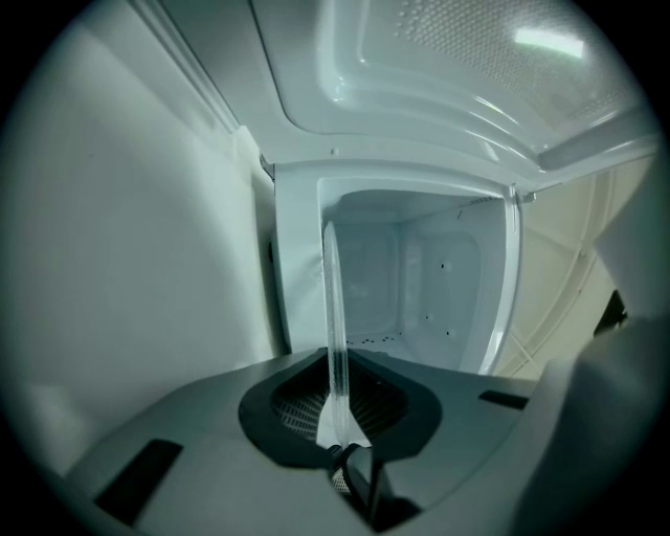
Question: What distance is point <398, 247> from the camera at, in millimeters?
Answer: About 351 millimeters

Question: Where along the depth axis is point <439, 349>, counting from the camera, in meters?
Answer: About 0.230 meters

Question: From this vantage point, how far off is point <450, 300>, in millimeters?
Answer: About 216 millimeters

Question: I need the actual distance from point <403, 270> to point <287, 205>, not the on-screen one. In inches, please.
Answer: About 12.4 inches

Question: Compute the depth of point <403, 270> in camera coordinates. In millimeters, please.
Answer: About 345 millimeters

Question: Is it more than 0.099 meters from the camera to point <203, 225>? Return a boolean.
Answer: False

